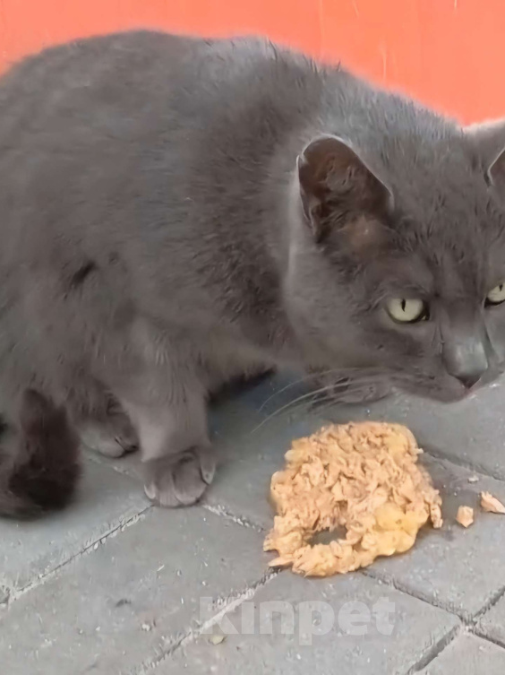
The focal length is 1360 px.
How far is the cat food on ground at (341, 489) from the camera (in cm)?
68.2
